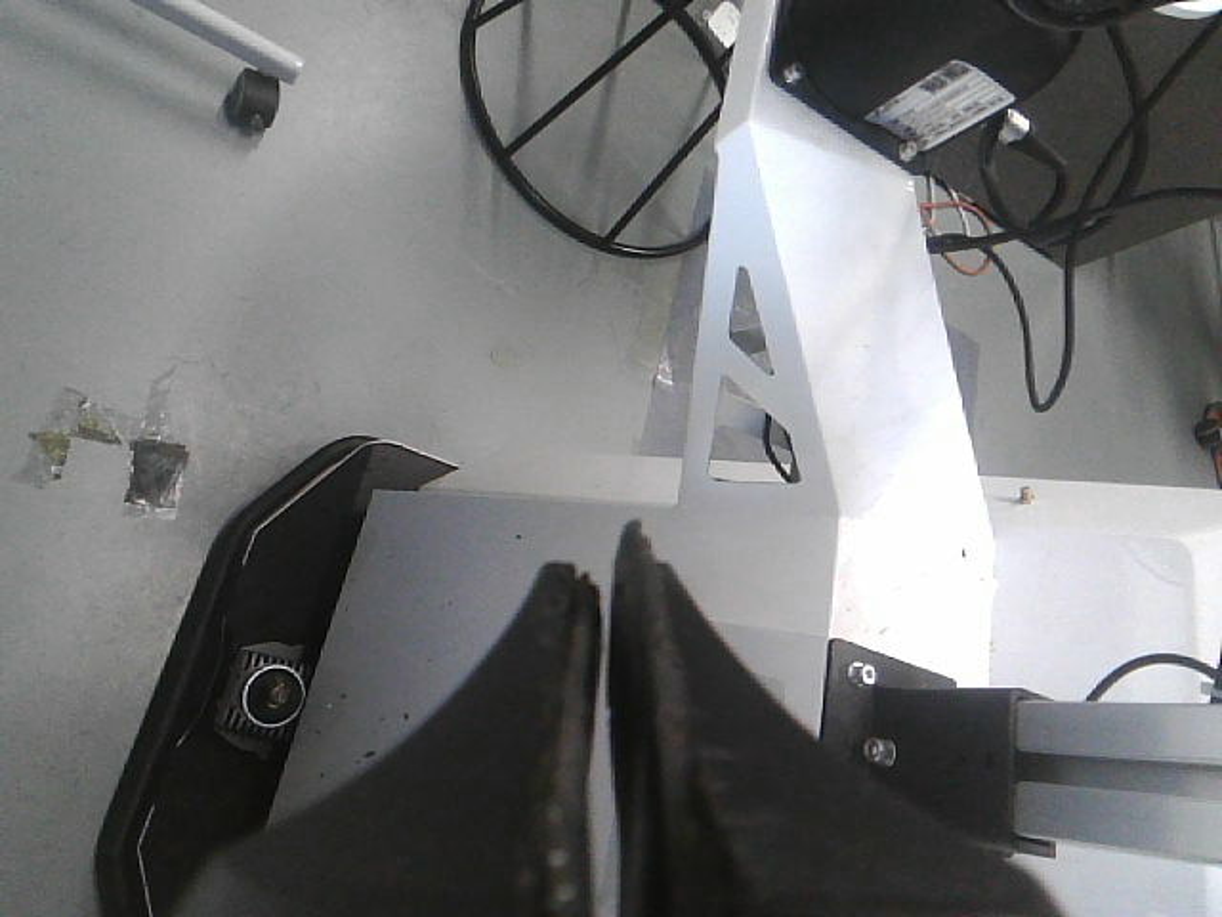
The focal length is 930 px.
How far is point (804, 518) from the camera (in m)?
0.52
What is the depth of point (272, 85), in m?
1.04
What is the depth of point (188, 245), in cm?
99.3
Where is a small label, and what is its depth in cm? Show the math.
Position in the image: (957, 96)
Opposite edges: (896, 133), (989, 77)
Size in pixels = √((989 - 896)² + (133 - 77)²) = 109 px
Real size ≈ 4.9 cm
Depth = focal length · real size / size in pixels = 930 · 4.9 / 109 = 41.8 cm
